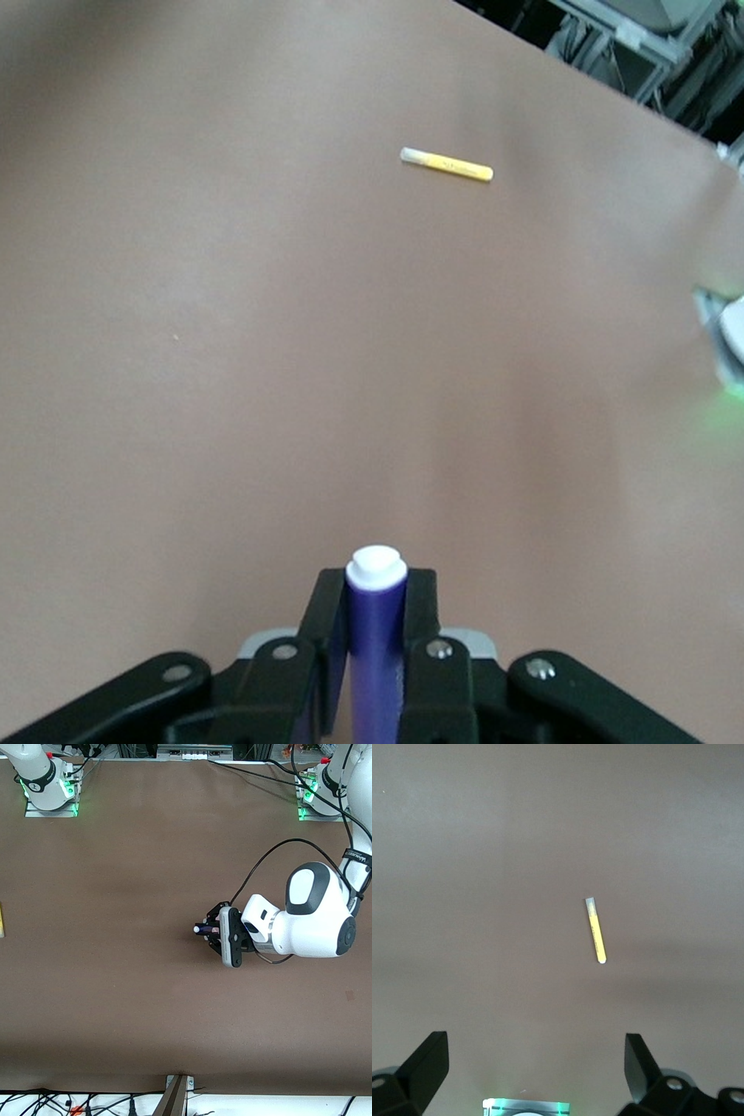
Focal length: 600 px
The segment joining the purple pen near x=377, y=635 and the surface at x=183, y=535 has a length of 10.7 in.
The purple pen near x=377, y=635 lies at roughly 5.6 in from the camera.
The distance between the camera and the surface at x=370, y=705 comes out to 5.7 in.
